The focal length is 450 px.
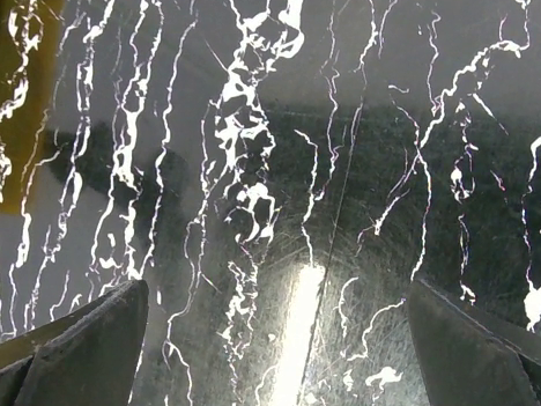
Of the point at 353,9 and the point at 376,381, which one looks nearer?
the point at 376,381

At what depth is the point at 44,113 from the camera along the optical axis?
438 millimetres

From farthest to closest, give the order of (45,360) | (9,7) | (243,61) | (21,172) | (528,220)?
1. (9,7)
2. (21,172)
3. (243,61)
4. (528,220)
5. (45,360)

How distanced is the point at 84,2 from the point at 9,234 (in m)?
0.23

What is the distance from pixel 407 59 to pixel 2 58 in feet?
1.33

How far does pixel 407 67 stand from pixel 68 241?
31.6 cm

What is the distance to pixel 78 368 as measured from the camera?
9.8 centimetres

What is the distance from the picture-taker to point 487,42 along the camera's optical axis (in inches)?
10.77

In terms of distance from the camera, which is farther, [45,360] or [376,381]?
[376,381]

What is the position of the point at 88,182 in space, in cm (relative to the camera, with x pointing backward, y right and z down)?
(-40.4, -16.0, -1.8)

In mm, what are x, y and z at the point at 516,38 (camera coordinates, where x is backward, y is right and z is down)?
(-267, 145, -96)

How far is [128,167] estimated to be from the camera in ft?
1.26

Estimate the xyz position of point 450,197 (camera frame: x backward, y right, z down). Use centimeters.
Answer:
(-27.3, 11.0, -0.3)

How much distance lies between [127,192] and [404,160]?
8.91 inches

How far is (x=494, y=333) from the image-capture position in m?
0.10

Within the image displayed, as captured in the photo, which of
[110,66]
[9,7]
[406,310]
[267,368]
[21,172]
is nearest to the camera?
[406,310]

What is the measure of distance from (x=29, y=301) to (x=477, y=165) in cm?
40.0

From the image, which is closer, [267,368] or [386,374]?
[386,374]

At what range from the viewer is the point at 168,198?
36.5cm

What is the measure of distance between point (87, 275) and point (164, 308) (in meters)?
0.09

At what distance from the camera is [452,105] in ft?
0.91

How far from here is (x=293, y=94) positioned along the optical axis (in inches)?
12.84

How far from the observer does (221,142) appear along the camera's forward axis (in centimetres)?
34.8
